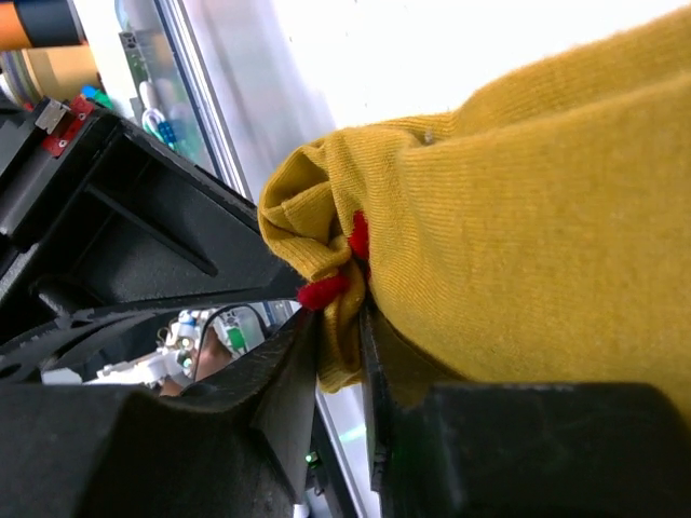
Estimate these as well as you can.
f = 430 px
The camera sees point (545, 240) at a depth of 64 mm.
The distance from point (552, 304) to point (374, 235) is 56 mm.
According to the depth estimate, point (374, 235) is 114 mm from the camera.
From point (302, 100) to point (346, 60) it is 40 mm.
